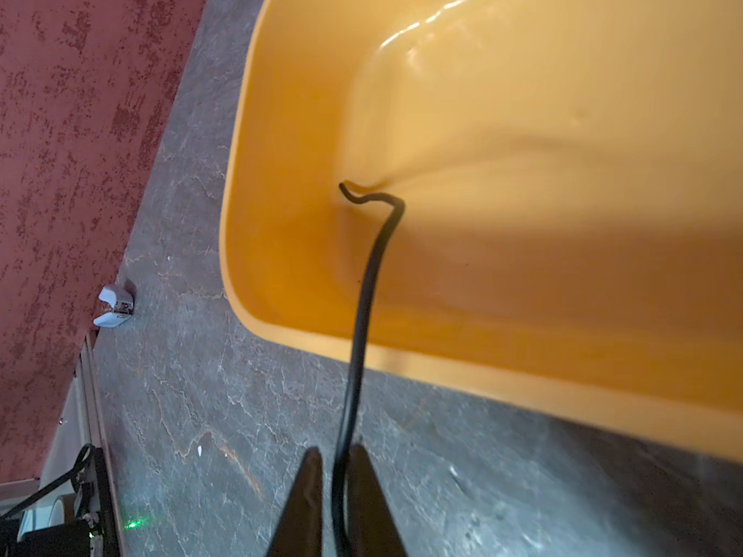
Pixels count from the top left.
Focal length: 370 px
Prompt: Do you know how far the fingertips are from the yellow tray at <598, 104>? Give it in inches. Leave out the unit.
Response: 5.3

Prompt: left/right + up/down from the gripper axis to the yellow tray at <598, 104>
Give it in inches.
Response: right 3.5, then up 3.0

